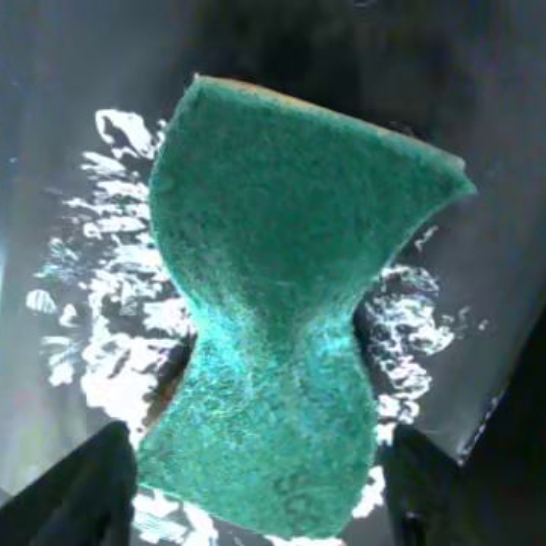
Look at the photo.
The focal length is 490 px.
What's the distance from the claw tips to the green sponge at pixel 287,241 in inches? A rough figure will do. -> 2 in
